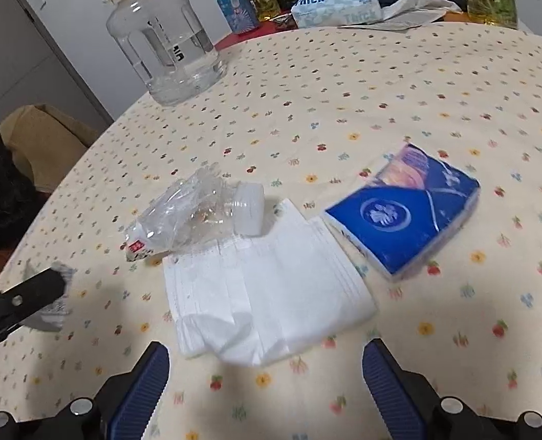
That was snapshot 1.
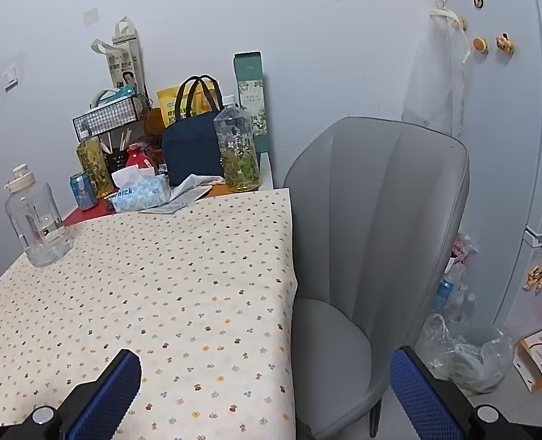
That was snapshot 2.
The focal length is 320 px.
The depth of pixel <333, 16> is 92.6 cm.
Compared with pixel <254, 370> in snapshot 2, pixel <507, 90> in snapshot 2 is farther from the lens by 38.8 cm.
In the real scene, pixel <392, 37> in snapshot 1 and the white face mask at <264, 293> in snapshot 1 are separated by 37.5 cm, point to point.
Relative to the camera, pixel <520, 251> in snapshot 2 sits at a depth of 74.8 cm.
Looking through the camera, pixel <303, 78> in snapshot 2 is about 103.5 cm away.
